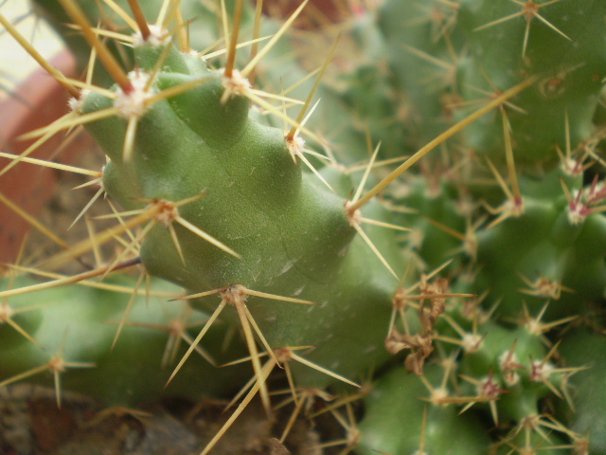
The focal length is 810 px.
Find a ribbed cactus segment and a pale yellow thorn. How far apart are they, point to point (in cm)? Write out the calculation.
Ribbed cactus segment: pixel (251, 217), depth ≈ 10.6 cm
Pale yellow thorn: pixel (443, 137), depth ≈ 10.4 cm
Offset in the image plane ≈ 2.7 cm
Depth offset = 10.6 - 10.4 = 0.2 cm
Straight-line distance = √(offset in the image plane² + depth offset²) = √(2.7² + 0.2²) = 2.7 cm
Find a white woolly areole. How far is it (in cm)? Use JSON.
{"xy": [133, 97], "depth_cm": 9.4}
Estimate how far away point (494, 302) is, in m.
0.140
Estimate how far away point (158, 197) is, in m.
0.097
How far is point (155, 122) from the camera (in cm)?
9.6
